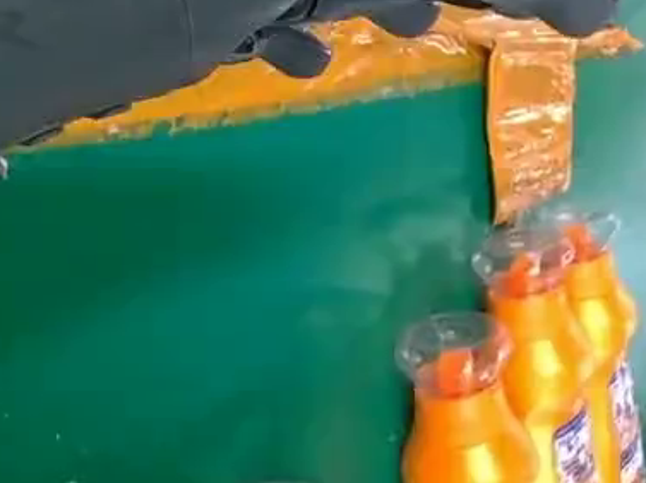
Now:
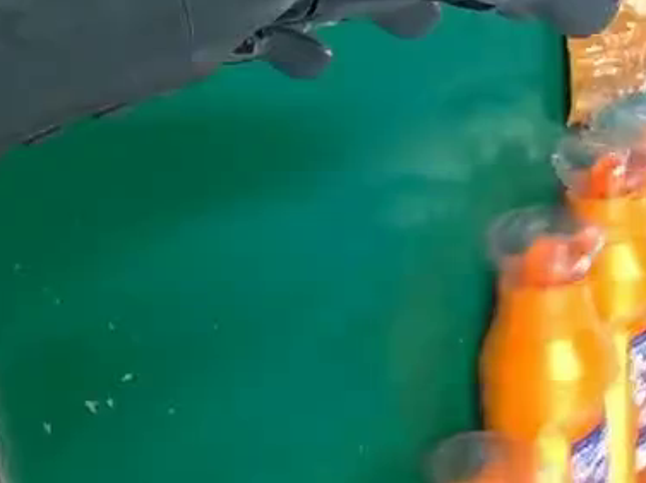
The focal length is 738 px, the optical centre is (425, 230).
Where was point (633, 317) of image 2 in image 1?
[556, 409]
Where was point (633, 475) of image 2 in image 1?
out of view
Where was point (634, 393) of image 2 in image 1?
out of view
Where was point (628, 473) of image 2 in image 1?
out of view
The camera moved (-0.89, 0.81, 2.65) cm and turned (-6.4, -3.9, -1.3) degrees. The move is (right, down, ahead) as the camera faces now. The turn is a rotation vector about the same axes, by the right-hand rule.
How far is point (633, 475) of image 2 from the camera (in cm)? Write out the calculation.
Match in image 1: out of view, so can't triangulate
Depth: about 47.8 cm
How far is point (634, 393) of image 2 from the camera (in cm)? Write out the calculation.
Match in image 1: out of view, so can't triangulate
Depth: about 46.0 cm
